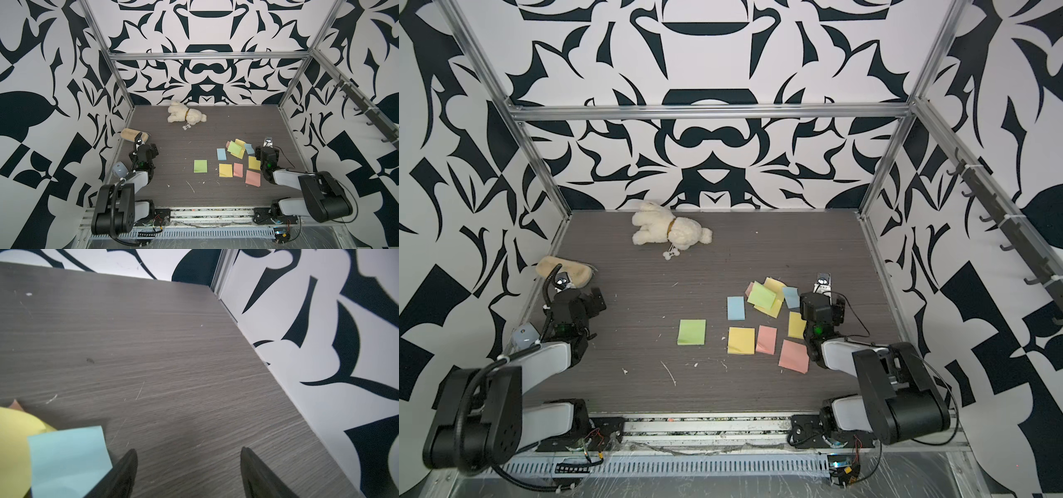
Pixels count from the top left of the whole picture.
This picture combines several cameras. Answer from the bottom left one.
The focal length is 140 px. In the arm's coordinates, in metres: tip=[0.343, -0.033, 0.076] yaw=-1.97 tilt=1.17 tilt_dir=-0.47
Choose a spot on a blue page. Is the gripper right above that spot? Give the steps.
Blue page: pixel (69, 460)
Spot straight below the gripper: (180, 471)
Gap right in the picture ≈ -0.107 m
Gap up in the picture ≈ 0.002 m
Picture right, in the arm's axes = (cos(yaw), sin(yaw)) = (cos(-1.97), sin(-1.97)) = (-0.389, -0.921)
Picture up, in the arm's axes = (-sin(yaw), cos(yaw)) = (0.921, -0.389)
Move = gap right × picture right + gap up × picture up = -0.107 × (-0.389, -0.921) + 0.002 × (0.921, -0.389) = (0.043, 0.098) m
Goal = tip + move = (0.343, -0.033) + (0.043, 0.098) = (0.386, 0.065) m
Length of the move = √(0.043² + 0.098²) = 0.107 m
Lined up (within 0.02 m)? 0.107 ≥ 0.02, so no
